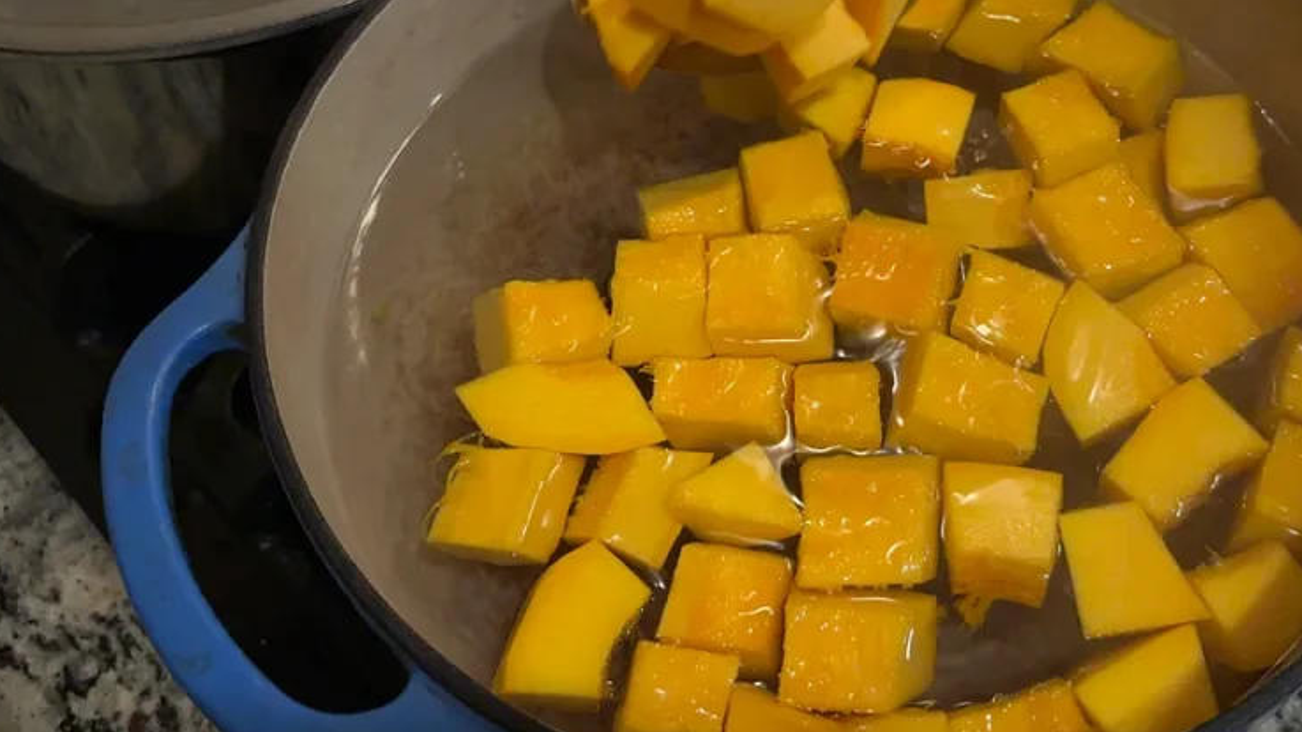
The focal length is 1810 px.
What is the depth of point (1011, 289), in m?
0.51
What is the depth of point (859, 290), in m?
0.51
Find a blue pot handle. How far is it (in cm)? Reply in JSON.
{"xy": [198, 630], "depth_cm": 40.6}
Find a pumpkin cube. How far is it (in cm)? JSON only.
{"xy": [562, 407], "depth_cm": 49.0}
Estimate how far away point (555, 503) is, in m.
0.48
